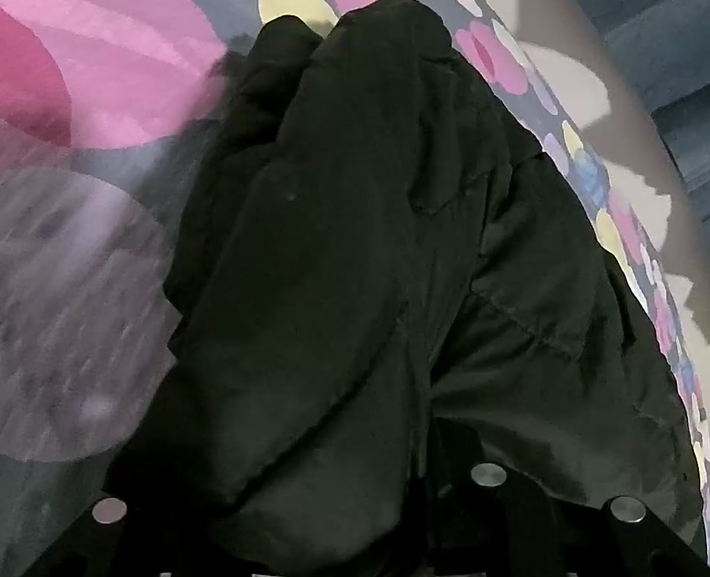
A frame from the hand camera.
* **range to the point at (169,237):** 12.7 cm
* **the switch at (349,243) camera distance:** not in the image
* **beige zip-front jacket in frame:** nope
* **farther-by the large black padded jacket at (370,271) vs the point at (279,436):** 2.3 cm
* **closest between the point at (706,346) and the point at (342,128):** the point at (342,128)
